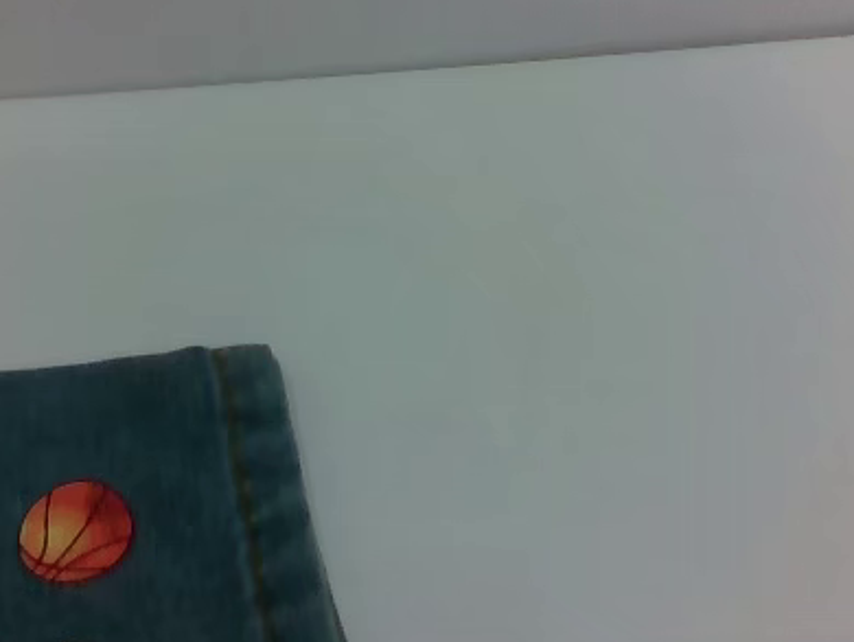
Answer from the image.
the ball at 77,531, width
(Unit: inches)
Something like 1.1 in.
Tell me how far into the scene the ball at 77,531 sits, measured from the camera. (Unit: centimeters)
Close to 32.7 cm.
